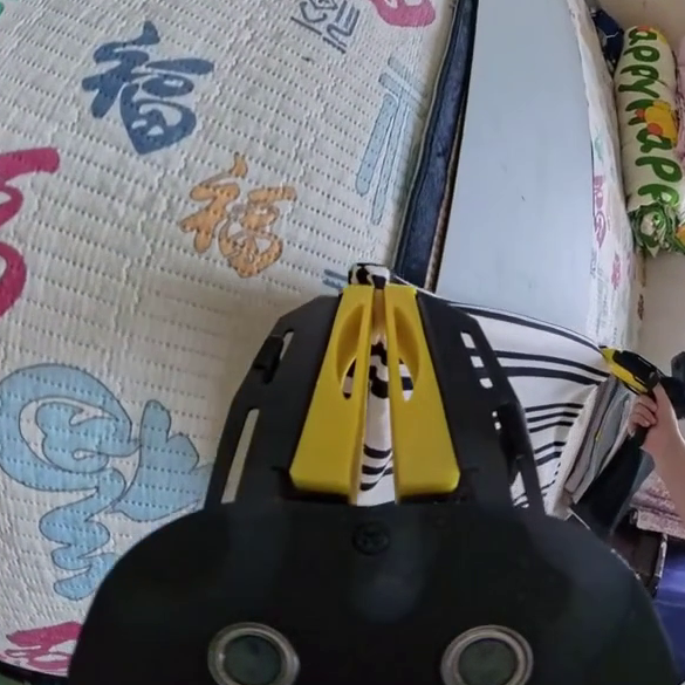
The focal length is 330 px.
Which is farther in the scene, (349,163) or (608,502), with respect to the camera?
(608,502)

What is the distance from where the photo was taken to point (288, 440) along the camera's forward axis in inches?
2.93

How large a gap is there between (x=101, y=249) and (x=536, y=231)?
38.5 centimetres

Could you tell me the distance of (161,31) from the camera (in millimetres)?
110

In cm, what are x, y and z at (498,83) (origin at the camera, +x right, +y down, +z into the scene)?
(16.2, -26.9, 24.8)

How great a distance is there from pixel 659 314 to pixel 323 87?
4.853ft

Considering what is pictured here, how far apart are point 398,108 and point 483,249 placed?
13.8 cm

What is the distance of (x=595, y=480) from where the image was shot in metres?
0.544

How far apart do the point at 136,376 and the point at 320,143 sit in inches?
6.47

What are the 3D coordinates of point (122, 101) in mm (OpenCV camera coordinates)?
(-116, -111, 114)

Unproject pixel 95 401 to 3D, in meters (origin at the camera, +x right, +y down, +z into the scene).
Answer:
(-0.123, 0.034, 0.140)

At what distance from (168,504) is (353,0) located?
364 mm

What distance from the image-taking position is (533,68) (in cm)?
29.2

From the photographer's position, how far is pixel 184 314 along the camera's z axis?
15.6cm

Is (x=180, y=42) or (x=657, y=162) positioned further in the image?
(x=657, y=162)

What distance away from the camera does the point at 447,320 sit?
0.098 metres

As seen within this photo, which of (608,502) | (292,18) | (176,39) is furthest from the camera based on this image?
(608,502)

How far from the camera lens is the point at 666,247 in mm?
817

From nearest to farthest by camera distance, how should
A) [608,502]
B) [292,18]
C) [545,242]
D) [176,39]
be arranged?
[176,39]
[292,18]
[545,242]
[608,502]

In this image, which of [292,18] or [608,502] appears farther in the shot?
[608,502]

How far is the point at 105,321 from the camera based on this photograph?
13.6cm

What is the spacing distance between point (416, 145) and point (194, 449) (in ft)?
0.836

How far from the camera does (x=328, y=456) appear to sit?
0.071 metres
